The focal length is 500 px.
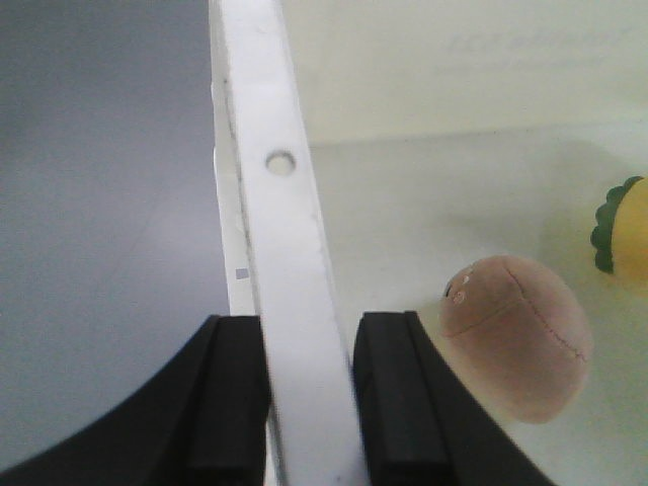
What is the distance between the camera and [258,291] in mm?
93

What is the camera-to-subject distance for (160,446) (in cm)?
6.6

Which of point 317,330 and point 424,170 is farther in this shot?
point 424,170

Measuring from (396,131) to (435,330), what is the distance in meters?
0.14

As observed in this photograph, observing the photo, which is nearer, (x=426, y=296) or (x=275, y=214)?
(x=275, y=214)

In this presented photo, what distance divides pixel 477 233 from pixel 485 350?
0.12 m

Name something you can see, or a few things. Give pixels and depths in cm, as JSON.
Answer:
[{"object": "reddish-pink fruit", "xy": [516, 338], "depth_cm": 24.4}]

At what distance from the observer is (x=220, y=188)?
14.49 inches

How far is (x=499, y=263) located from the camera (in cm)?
26.2

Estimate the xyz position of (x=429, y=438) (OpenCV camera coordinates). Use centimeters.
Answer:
(1.7, 3.1, 7.3)

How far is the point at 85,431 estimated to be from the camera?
7.1 cm

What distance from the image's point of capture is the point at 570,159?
386 mm

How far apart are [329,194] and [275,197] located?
0.25 meters

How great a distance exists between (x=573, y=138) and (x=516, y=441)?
23.5 centimetres

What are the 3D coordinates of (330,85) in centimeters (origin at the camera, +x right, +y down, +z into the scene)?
(1.1, -8.0, 29.7)

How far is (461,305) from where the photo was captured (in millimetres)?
264

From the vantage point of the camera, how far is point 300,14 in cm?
23.2
